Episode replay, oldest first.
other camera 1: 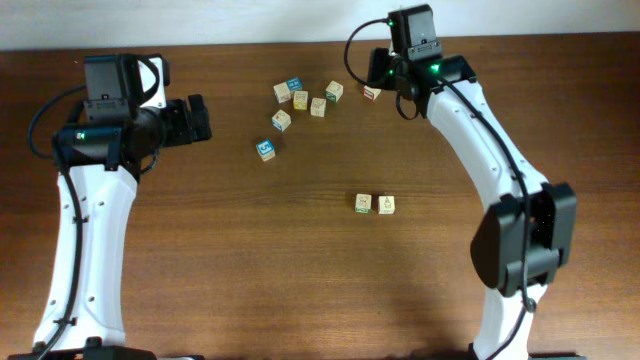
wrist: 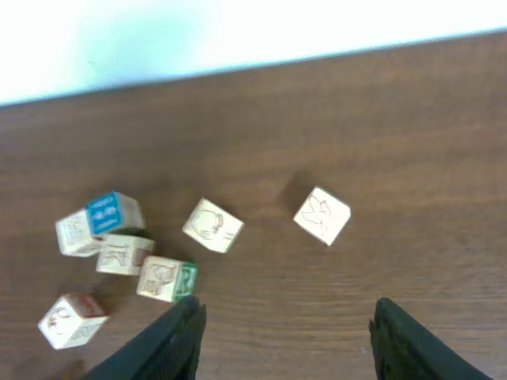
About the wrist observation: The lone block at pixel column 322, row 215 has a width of 3.4 centimetres.
